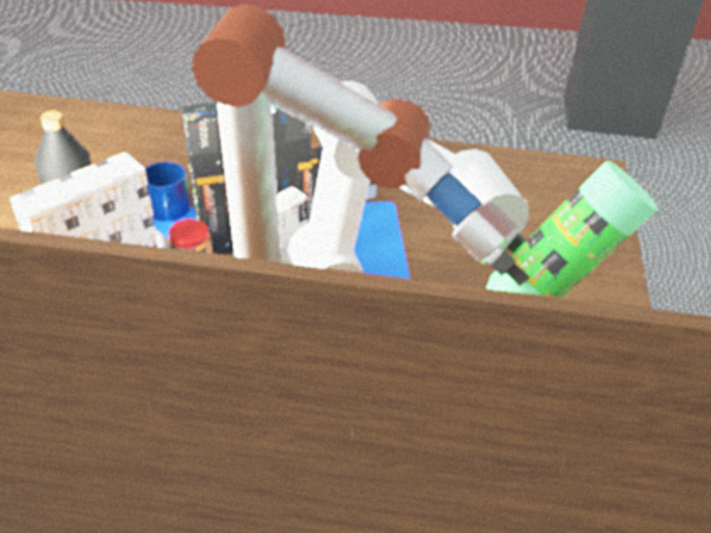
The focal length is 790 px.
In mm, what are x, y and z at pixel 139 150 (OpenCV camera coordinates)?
(-476, -256, 1763)

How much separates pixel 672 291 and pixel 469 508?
78.05 inches

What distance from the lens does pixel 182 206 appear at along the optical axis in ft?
5.166

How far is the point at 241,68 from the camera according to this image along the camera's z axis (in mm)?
788

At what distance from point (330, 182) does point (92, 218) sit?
360 mm

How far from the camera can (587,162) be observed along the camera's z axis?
1.790 m

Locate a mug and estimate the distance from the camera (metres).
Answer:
(170, 197), 1.544 metres

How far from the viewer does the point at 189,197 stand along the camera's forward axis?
1602 mm

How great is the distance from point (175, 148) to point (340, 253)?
651mm

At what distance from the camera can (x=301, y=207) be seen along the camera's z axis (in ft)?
4.512

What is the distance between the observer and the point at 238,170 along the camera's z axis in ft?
2.909

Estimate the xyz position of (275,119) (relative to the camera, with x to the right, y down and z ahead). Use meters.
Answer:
(-0.134, -0.246, 1.337)

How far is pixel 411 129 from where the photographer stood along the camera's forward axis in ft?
3.001

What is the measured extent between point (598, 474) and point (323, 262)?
563mm

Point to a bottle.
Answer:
(581, 233)

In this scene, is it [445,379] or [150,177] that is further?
[150,177]

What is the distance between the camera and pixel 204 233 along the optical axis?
1367 mm

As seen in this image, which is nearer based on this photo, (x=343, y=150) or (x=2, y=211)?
(x=343, y=150)

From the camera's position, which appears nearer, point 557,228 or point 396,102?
point 557,228
